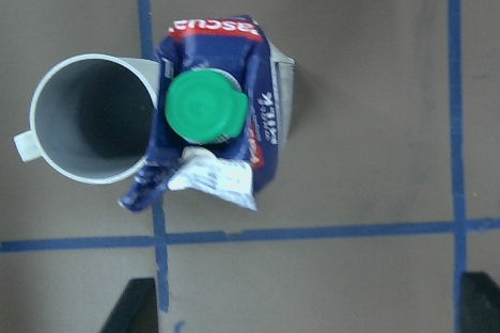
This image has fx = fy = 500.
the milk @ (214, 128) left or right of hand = Left.
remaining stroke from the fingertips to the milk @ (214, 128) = 4.7 cm.
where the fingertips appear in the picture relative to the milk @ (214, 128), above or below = Below.
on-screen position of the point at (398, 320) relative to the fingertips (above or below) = Below.
